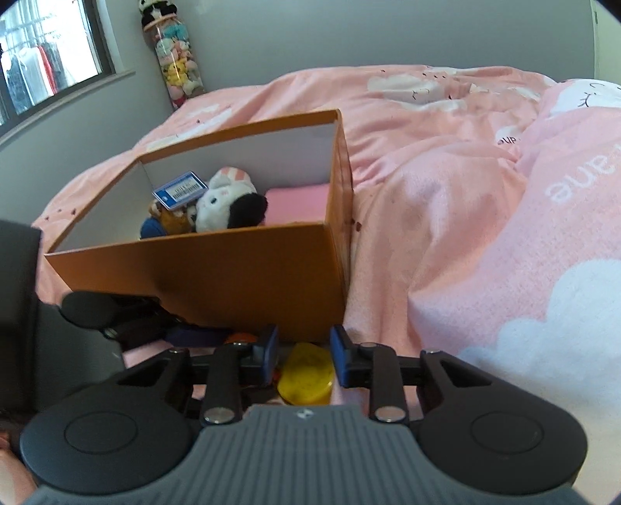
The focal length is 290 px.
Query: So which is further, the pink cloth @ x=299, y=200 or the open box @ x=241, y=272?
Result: the pink cloth
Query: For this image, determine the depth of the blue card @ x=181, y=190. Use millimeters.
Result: 303 mm
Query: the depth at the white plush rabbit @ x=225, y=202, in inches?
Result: 10.9 in
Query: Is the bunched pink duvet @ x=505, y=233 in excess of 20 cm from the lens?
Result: no
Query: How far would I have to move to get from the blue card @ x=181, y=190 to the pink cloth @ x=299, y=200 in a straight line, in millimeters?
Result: 137 mm
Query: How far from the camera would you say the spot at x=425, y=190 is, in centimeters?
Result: 17.4 cm
